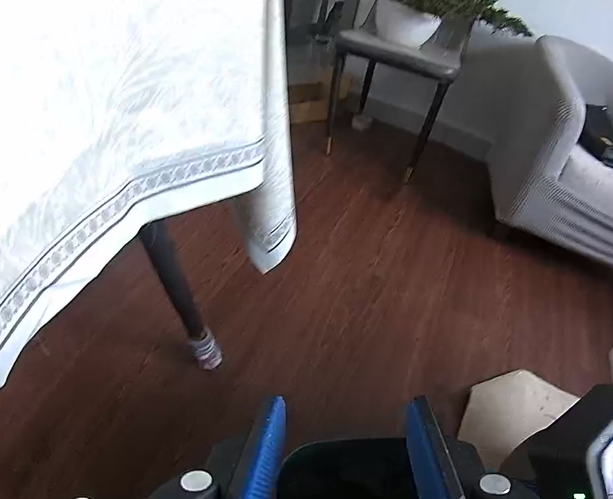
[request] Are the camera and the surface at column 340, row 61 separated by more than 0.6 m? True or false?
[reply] True.
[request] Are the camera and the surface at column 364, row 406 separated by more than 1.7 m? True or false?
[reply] False.
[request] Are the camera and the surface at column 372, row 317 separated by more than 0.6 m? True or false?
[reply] True.
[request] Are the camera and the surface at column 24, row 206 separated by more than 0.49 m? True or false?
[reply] False.
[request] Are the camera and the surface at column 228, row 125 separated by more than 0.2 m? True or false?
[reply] True.
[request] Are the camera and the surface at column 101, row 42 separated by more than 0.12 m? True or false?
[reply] True.
